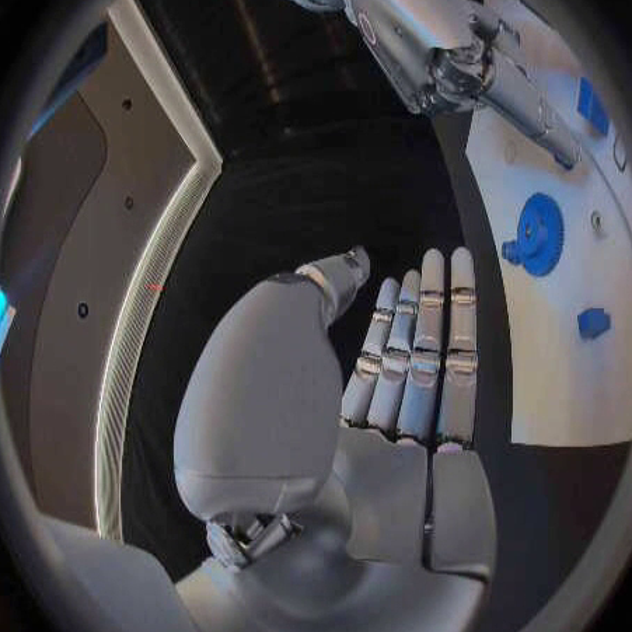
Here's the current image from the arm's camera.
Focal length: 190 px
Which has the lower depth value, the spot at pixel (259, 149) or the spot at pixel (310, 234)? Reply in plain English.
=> In the comparison between the spot at pixel (259, 149) and the spot at pixel (310, 234), the closer to the camera is the spot at pixel (310, 234).
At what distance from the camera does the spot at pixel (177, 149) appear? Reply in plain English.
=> Relative to the camera, the spot at pixel (177, 149) sits at a depth of 37.1 in.
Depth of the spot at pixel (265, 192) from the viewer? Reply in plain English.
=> The distance from the camera to the spot at pixel (265, 192) comes out to 37.3 in.
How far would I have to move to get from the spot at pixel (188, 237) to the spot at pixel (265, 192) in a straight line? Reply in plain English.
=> A straight line from the spot at pixel (188, 237) to the spot at pixel (265, 192) would be 21.6 in long.
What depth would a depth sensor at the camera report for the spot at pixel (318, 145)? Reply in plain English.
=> Along the camera's viewing axis, the spot at pixel (318, 145) is 38.9 in out.
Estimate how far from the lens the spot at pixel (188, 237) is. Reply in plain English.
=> The spot at pixel (188, 237) is at a depth of 39.8 in.
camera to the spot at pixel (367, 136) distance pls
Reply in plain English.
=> In this image, the depth of the spot at pixel (367, 136) is roughly 35.4 in.
